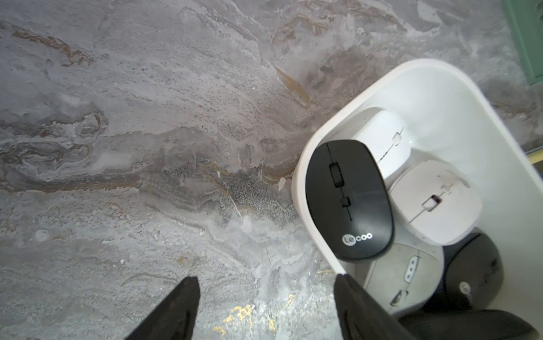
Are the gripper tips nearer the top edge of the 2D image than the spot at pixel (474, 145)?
No.
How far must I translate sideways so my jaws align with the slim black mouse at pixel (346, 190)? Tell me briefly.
6 cm to the right or so.
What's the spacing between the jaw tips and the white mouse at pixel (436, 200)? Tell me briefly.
About 14 cm straight-line.
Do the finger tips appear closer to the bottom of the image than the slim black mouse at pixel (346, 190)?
Yes.
